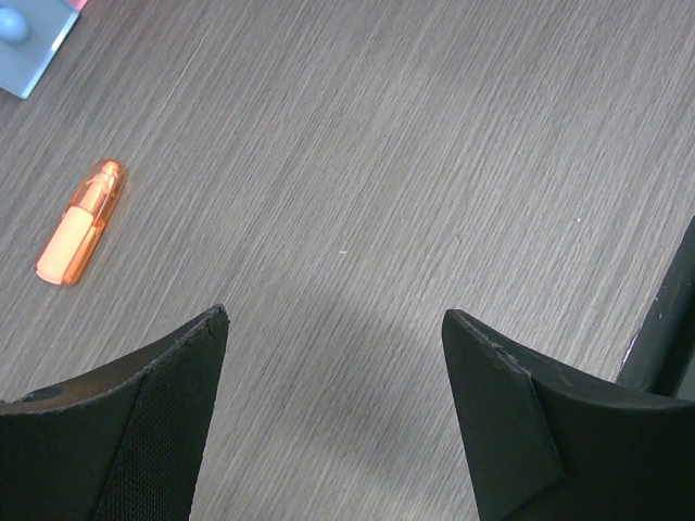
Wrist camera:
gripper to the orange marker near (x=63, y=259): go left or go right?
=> Left.
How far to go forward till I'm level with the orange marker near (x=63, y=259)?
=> Approx. 8.8 cm.
